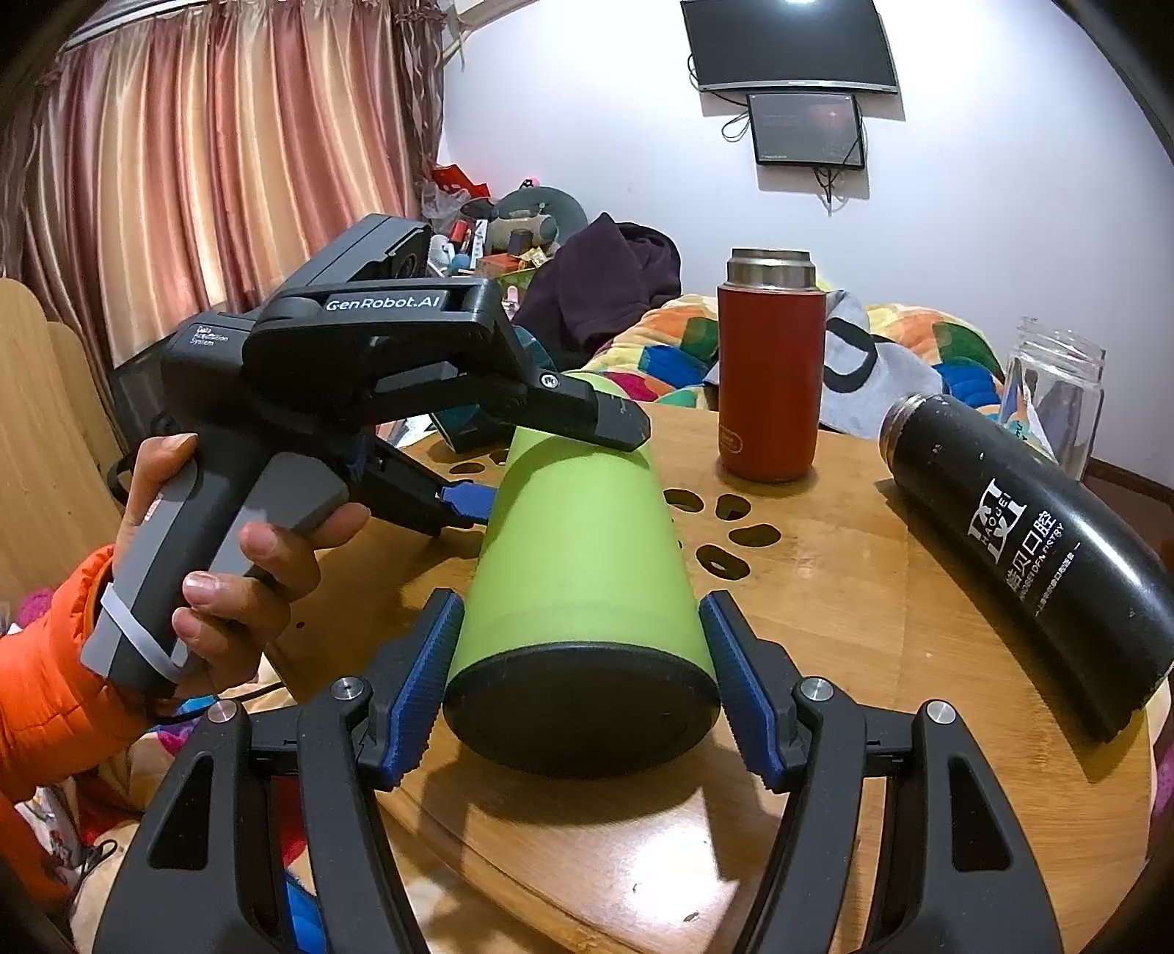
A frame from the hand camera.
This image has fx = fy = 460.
<question>What does the green cup at (580, 588) measure across?</question>
<answer>About 5.7 centimetres.</answer>
<question>What's the distance from my viewpoint to the red flask at (767, 368)?</question>
<answer>Depth: 21.4 centimetres.</answer>
<question>From the camera's point of view, which is nearer: the green cup at (580, 588) or the round wooden table at (844, 624)?</question>
<answer>The green cup is in front.</answer>
